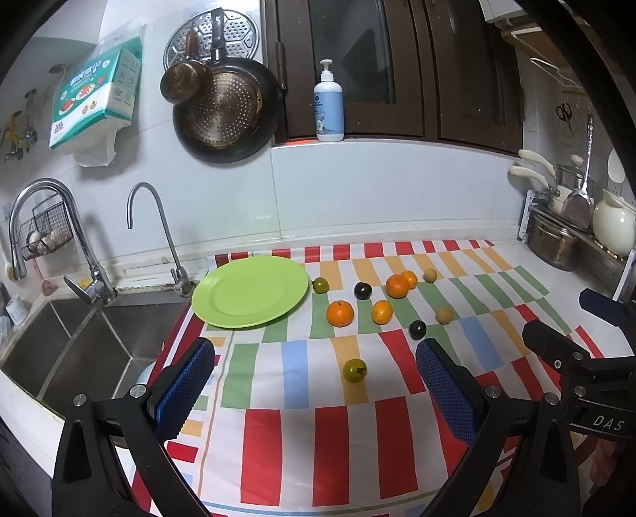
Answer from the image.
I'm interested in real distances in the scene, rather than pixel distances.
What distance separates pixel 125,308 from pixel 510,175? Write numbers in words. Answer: One hundred eight centimetres.
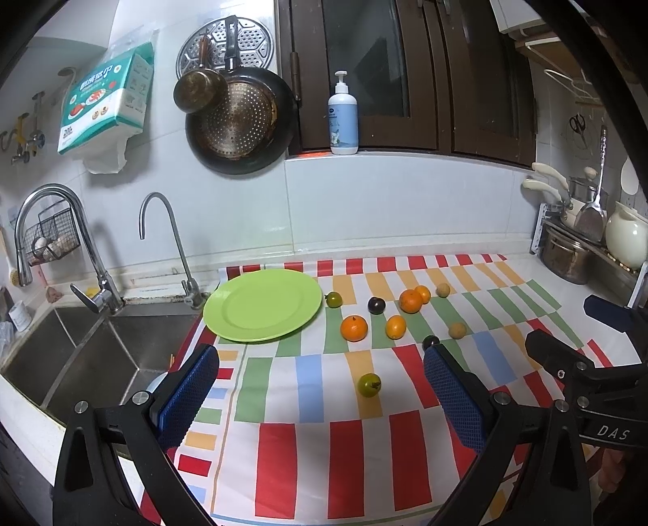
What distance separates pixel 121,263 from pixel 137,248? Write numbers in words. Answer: Nine centimetres.
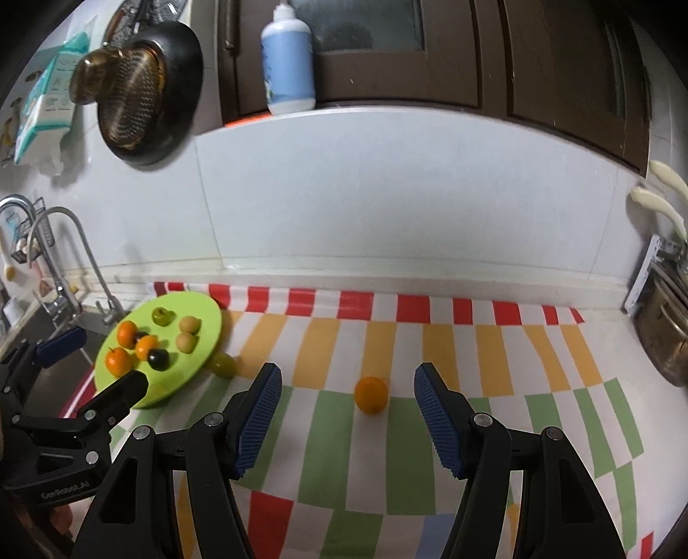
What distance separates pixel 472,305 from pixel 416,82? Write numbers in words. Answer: Thirty-one centimetres.
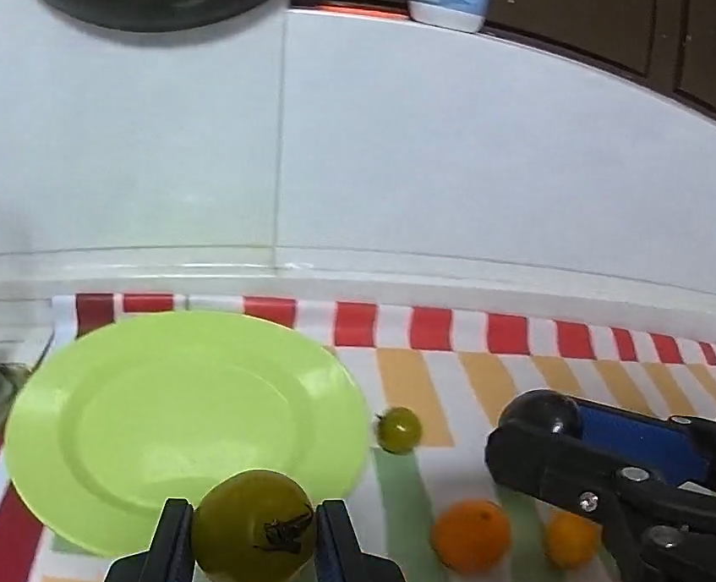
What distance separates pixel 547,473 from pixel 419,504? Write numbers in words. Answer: Seventeen centimetres.
